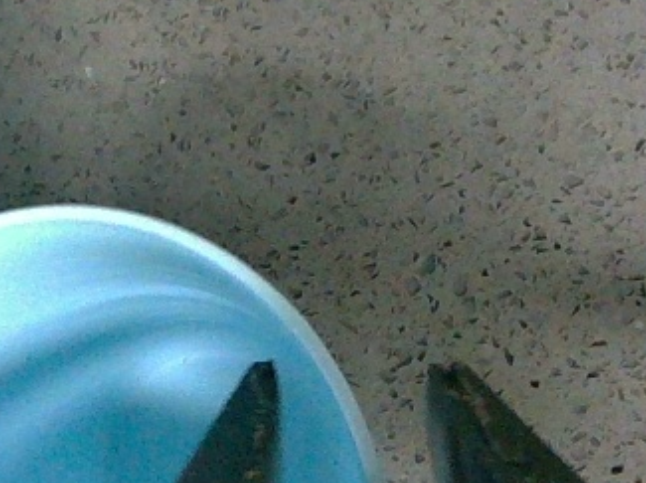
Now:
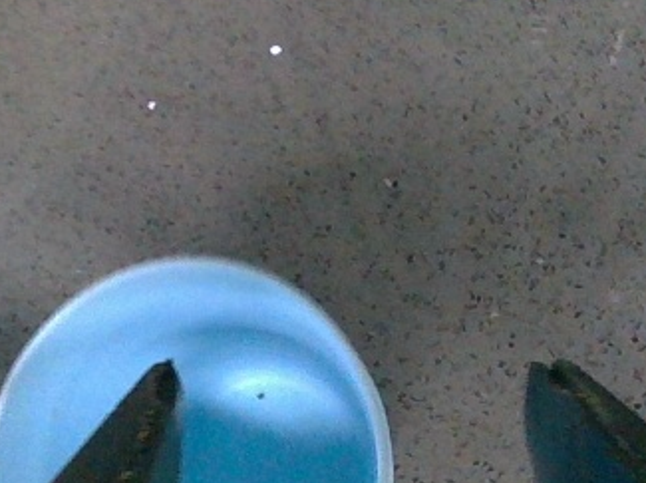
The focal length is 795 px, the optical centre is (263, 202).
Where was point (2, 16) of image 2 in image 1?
out of view
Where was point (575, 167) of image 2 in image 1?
out of view
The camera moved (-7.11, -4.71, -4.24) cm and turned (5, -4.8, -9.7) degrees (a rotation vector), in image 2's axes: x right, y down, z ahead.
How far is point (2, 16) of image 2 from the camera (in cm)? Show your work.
In image 1: out of view, so can't triangulate
Estimated depth ≈ 31.4 cm
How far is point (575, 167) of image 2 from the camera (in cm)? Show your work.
In image 1: out of view, so can't triangulate
Estimated depth ≈ 24.3 cm
